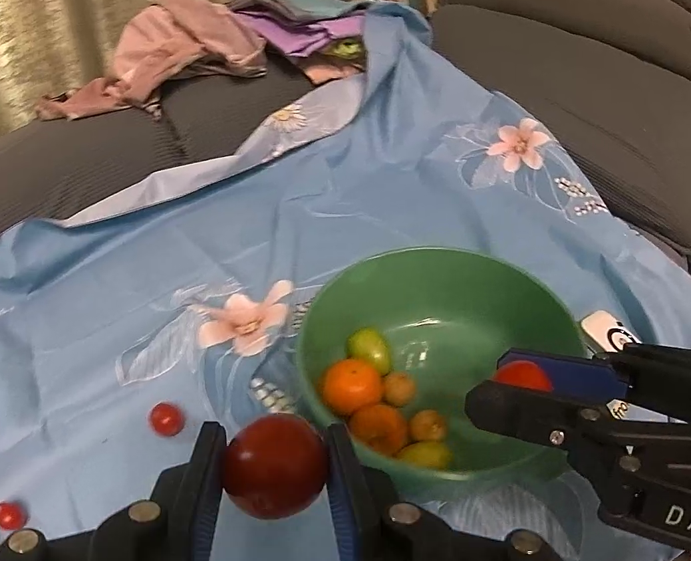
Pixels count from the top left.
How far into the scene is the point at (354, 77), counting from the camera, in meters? Somewhere near 0.669 m.
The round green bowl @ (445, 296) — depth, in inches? About 14.1 in.
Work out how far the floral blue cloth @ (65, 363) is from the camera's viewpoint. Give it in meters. It's about 0.330 m away.
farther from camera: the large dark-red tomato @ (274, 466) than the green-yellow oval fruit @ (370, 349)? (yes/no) No
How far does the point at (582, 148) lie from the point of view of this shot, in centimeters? Its depth is about 61.7 cm.
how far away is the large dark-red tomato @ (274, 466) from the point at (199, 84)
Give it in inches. That's roughly 26.1 in.
